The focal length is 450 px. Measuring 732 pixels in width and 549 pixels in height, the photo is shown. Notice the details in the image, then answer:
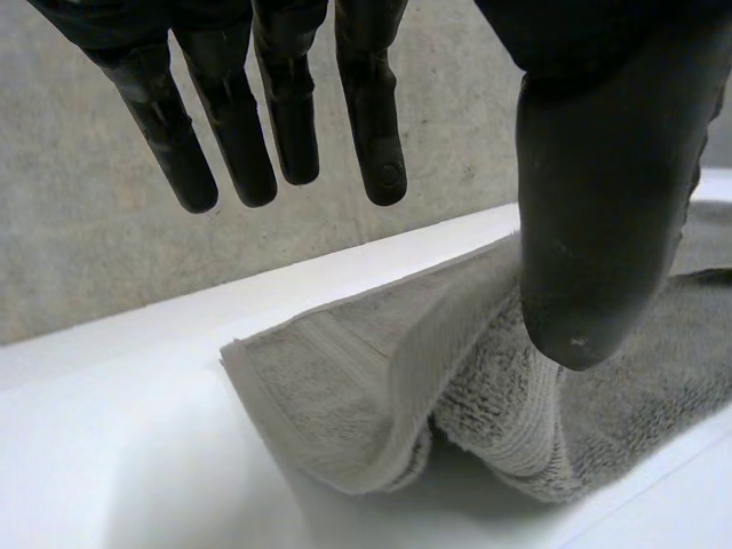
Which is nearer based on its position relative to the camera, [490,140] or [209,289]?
[209,289]

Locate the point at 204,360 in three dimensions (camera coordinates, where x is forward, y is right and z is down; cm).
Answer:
(42.3, -15.4, 7.8)

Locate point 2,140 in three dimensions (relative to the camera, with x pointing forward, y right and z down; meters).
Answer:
(0.498, -0.407, -0.155)

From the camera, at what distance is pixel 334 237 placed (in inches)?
27.45

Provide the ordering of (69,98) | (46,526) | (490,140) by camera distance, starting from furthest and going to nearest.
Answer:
(490,140), (69,98), (46,526)

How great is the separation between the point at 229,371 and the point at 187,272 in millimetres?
275

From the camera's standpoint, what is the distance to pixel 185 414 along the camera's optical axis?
1.115ft

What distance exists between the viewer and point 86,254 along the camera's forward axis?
55.9 cm

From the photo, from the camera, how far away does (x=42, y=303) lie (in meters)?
0.551

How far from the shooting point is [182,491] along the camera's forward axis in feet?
0.866

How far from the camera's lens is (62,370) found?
17.55 inches

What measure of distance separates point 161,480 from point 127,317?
356mm

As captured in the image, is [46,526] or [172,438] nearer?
[46,526]

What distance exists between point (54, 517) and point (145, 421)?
0.087m

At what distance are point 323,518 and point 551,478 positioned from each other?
11.7 cm

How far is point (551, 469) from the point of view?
0.212m

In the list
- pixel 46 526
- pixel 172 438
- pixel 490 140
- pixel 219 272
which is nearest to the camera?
pixel 46 526

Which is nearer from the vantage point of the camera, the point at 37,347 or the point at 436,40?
the point at 37,347

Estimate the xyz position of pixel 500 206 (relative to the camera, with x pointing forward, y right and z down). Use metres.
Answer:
(0.814, 0.242, -0.131)

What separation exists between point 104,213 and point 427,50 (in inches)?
20.31

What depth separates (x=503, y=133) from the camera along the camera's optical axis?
2.580 feet

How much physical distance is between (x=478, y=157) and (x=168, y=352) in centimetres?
58.4

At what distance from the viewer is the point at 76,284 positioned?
0.561 metres
